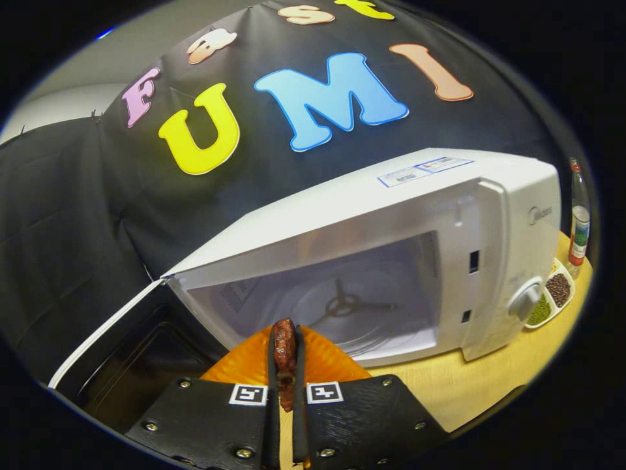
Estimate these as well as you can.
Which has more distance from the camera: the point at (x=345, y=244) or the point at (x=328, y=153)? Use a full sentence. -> Of the point at (x=328, y=153) and the point at (x=345, y=244), the one farther from the camera is the point at (x=328, y=153).
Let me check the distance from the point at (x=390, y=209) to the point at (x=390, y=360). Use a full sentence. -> Measured point to point, the point at (x=390, y=209) and the point at (x=390, y=360) are 0.217m apart.
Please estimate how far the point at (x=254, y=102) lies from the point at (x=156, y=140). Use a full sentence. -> A string stretched from the point at (x=254, y=102) to the point at (x=156, y=140) would measure 0.404m.
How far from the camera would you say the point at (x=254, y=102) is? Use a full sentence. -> The distance between the lens and the point at (x=254, y=102) is 0.465m.
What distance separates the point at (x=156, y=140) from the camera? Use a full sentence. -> The depth of the point at (x=156, y=140) is 0.541m.
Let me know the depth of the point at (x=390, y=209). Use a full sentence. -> The point at (x=390, y=209) lies at roughly 0.111m from the camera.
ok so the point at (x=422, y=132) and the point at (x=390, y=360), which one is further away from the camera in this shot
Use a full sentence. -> As for the point at (x=422, y=132) and the point at (x=390, y=360), the farther away is the point at (x=422, y=132).
